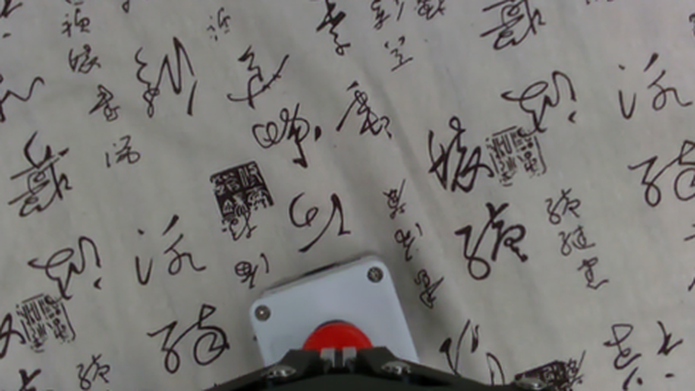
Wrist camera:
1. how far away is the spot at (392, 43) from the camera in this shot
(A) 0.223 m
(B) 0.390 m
(B) 0.390 m
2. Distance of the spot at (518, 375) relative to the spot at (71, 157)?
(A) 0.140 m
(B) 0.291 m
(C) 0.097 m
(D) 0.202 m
(B) 0.291 m
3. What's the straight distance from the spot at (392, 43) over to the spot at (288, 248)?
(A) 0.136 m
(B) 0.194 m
(A) 0.136 m
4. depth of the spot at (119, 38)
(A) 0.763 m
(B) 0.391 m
(B) 0.391 m
